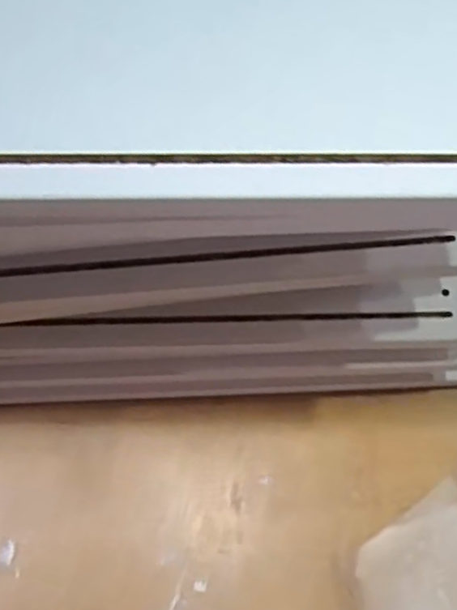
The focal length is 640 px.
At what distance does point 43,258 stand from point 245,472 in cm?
17.2

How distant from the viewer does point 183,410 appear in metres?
0.410

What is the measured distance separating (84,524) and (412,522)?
0.598 ft

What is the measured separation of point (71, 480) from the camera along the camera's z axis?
0.396 m

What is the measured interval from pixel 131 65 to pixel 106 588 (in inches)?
15.82

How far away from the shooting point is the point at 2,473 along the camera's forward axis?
399 millimetres

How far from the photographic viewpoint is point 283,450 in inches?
15.38

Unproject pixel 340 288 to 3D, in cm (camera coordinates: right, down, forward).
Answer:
(6.4, -1.0, 36.1)

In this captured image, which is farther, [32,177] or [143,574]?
[143,574]

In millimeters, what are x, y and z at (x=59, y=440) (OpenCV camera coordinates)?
(-99, 79, 407)

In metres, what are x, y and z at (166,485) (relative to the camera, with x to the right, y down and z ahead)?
(-0.034, 0.102, 0.388)

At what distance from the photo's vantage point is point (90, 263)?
311 millimetres

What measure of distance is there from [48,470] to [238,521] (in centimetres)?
11.5

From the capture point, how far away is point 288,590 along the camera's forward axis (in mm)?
362

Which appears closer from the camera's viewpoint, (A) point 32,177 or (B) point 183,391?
(A) point 32,177

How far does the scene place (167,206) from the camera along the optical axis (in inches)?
9.15

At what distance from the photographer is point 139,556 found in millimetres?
376

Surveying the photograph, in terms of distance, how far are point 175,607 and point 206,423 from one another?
0.317 feet

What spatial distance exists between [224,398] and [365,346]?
0.099 m

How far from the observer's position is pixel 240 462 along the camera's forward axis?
15.24 inches

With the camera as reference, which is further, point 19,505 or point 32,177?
point 19,505
